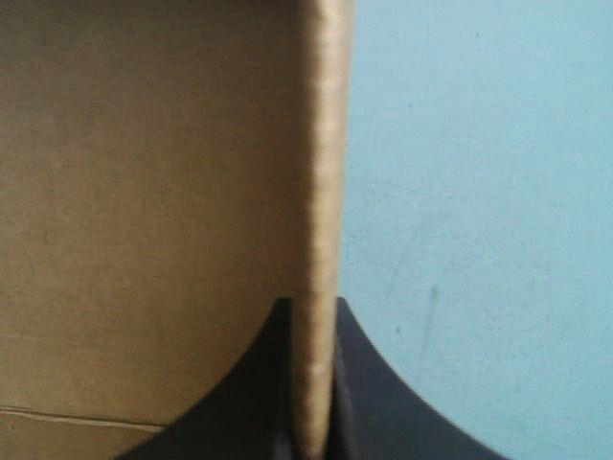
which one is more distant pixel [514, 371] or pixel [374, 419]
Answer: Pixel [514, 371] is further away.
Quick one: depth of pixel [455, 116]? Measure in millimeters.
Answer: Roughly 378 millimetres.
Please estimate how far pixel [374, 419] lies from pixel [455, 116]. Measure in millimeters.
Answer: Approximately 343 millimetres.
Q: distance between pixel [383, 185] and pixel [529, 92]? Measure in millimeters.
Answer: approx 148 millimetres
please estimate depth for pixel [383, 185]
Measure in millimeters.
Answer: That's 359 millimetres.
